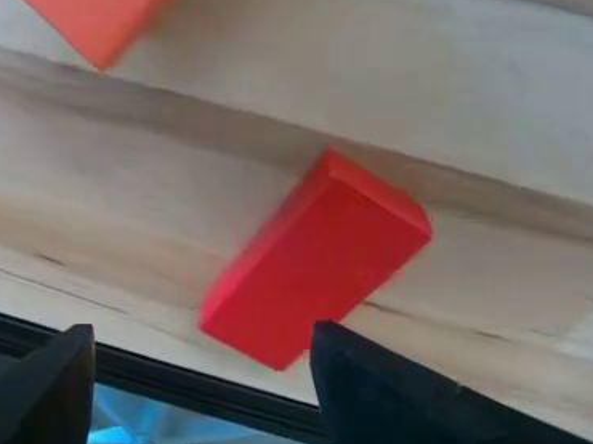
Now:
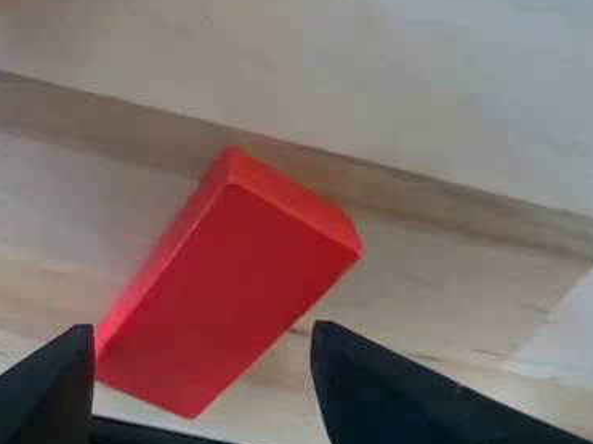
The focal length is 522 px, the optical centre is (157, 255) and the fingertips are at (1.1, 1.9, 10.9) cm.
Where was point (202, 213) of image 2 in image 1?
[306, 200]
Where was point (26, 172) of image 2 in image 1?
[168, 166]
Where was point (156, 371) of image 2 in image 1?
[254, 330]
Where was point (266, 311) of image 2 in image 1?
[350, 281]
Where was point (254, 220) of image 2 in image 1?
[346, 206]
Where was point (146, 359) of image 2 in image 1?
[250, 316]
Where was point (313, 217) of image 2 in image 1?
[394, 206]
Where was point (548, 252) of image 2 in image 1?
out of view
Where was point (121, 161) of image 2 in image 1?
[242, 159]
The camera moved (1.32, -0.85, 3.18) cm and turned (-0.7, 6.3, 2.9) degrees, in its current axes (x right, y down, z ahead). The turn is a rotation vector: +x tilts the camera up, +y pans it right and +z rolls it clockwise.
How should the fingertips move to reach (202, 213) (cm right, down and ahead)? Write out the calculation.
In image 1: (306, 200)
Lens distortion: small
With the camera's turn undone = (306, 200) rotated by (0.7, -6.3, -2.9) degrees = (243, 189)
Disparity in x = 243 − 202 = 41 px
Pixels from centre = 243 − 157 = 86 px
Depth = (focal length × move right − pixels from centre × move ahead) / disparity = (522 × 1.32 − 86 × 3.18) / 41 = (689.04 − 273.48) / 41 = 415.56 / 41 = 10.1 cm
Right of the camera = (x − centre x) × depth / focal length = (202 − 157) × 10.1 / 522 = 0.9 cm
Down from the camera = (y − centre y) × depth / focal length = (213 − 255) × 10.1 / 522 = -0.8 cm
Offset = (right, down, depth) − fingertips = (0.9, -0.8, 10.1) − (1.1, 1.9, 10.9) = (-0.2, -2.7, -0.8) cm
Between the fingers? no
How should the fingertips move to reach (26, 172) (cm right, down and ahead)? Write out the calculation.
In image 1: (168, 166)
Lens distortion: small
With the camera's turn undone = (168, 166) rotated by (0.7, -6.3, -2.9) degrees = (106, 160)
Disparity in x = 106 − 26 = 80 px
Pixels from centre = 106 − 157 = -51 px
Depth = (focal length × move right − pixels from centre × move ahead) / disparity = (522 × 1.32 − (-51) × 3.18) / 80 = (689.04 − (-162.18)) / 80 = 851.22 / 80 = 10.6 cm
Right of the camera = (x − centre x) × depth / focal length = (26 − 157) × 10.6 / 522 = -2.7 cm
Down from the camera = (y − centre y) × depth / focal length = (172 − 255) × 10.6 / 522 = -1.7 cm
Offset = (right, down, depth) − fingertips = (-2.7, -1.7, 10.6) − (1.1, 1.9, 10.9) = (-3.8, -3.6, -0.3) cm
Between the fingers? no
